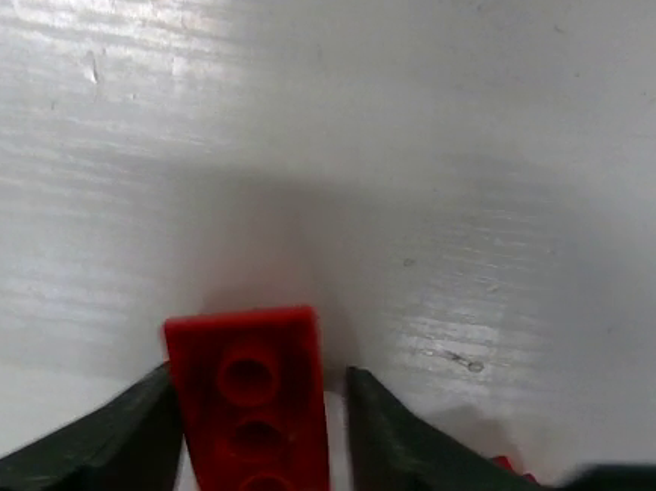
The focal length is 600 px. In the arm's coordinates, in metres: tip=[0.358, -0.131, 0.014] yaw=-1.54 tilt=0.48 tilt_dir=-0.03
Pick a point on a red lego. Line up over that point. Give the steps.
Red lego: at (245, 370)
Spot straight below the gripper: (263, 378)
Error right in the image ≈ -0.004 m
Error up in the image ≈ 0.013 m
Image right, in the arm's axes = (cos(yaw), sin(yaw)) = (cos(-1.54), sin(-1.54)) = (0.031, -1.000)
Image up, in the arm's axes = (-sin(yaw), cos(yaw)) = (1.000, 0.031)
Move = error right × image right + error up × image up = -0.004 × (0.031, -1.000) + 0.013 × (1.000, 0.031) = (0.013, 0.004) m
Target = tip + move = (0.358, -0.131) + (0.013, 0.004) = (0.371, -0.127) m
Length of the move = √(0.013² + 0.004²) = 0.014 m
Lined up before moving (within 0.02 m)? 0.014 < 0.02, so yes
